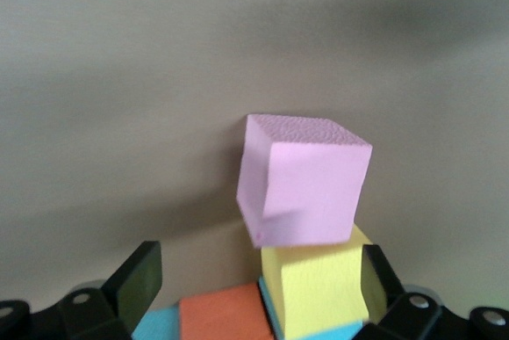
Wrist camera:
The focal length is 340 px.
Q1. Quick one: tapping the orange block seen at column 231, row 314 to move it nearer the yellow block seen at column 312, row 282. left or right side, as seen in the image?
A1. left

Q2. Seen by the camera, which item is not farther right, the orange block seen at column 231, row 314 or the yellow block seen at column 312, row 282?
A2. the orange block

